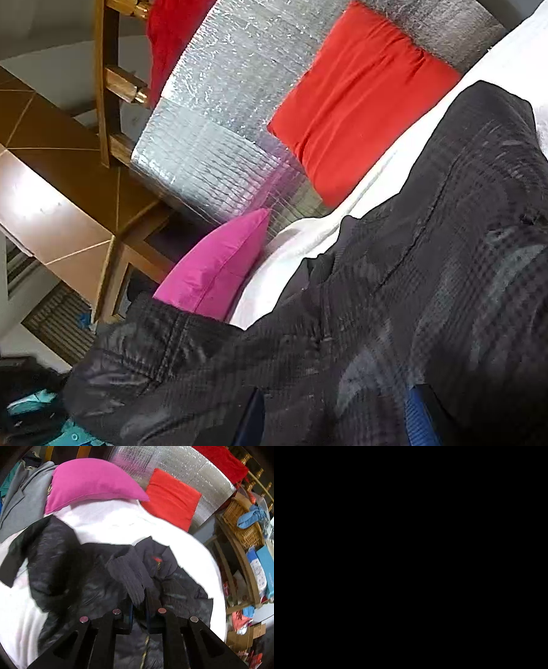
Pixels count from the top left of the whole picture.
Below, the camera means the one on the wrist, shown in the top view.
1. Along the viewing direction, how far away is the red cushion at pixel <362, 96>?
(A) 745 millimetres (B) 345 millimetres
A
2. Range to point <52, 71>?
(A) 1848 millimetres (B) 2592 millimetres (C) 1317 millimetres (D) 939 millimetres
B
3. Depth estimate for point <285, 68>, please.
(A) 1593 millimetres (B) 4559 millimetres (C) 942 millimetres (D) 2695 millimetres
C
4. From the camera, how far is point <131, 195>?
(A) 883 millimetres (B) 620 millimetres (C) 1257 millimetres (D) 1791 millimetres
C
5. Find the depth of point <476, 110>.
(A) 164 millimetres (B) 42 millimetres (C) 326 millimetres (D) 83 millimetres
A
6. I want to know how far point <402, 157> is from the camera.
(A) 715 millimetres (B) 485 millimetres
B
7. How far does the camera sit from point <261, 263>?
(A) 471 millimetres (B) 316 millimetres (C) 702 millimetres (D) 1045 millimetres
C
